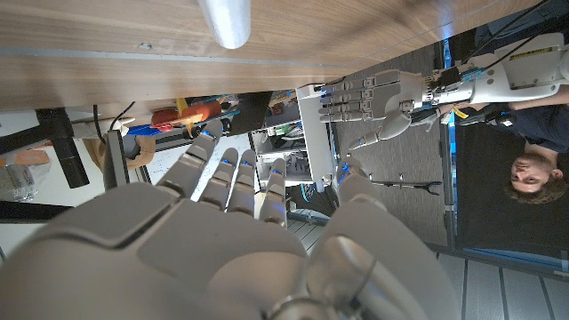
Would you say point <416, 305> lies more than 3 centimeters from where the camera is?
yes

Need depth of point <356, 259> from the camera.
Approximately 5.6 centimeters.

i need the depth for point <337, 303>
Depth: 5.7 centimeters.

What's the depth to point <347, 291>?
Maybe 5.5 centimeters.

